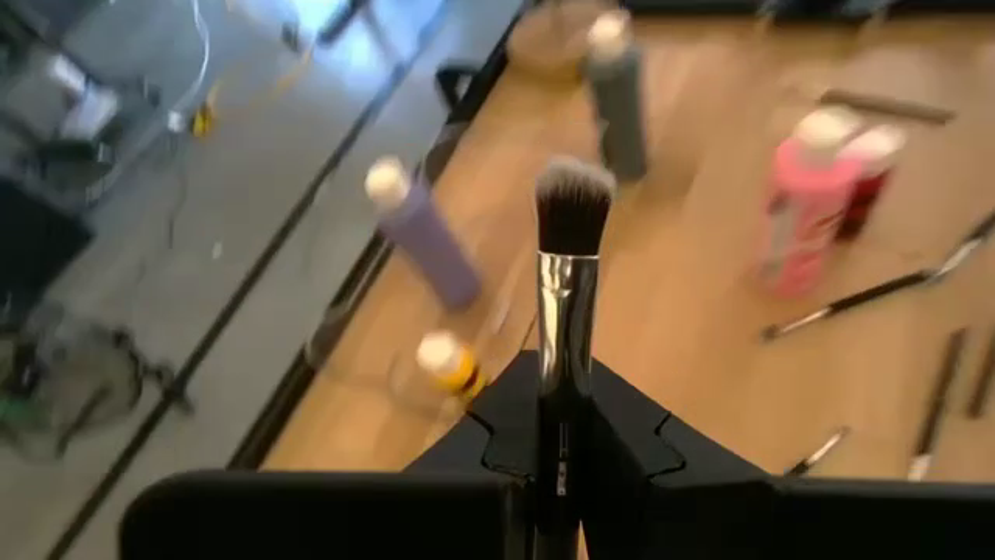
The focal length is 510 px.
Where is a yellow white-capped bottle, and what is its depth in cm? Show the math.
Pixel: (446, 358)
Edges: (437, 380), (467, 348)
Apparent span = √((467 − 437)² + (380 − 348)²) = 44 px
Physical span ≈ 3.2 cm
Distance from the camera = focal length × physical span ÷ apparent span = 510 × 3.2 ÷ 44 = 37.1 cm
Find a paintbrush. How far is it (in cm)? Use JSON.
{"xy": [576, 189], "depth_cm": 7.4}
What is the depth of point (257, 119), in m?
2.50
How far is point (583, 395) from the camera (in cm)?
8.1
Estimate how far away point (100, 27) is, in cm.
378.3
